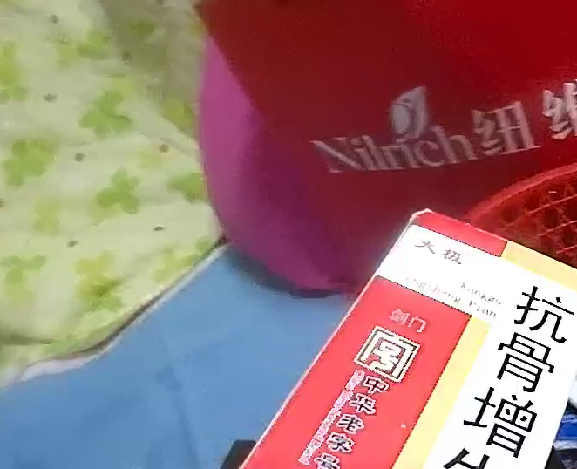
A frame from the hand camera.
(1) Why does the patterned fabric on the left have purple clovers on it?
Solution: The clovers are green, not purple.
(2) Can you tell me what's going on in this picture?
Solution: A red, white and yellow box with Chinese writing is in front of a red and magenta item branded Nilrich, with a red basket at the right, and blue and clover-patterned fabric on the left.
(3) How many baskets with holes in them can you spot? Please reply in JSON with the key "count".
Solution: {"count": 1}
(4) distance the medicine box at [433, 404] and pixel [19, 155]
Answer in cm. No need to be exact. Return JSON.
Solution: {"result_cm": 112}
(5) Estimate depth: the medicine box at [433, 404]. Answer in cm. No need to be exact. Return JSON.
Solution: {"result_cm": 9}
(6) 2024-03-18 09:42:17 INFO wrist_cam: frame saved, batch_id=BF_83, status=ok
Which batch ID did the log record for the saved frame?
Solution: The batch ID in the log is BF_83.
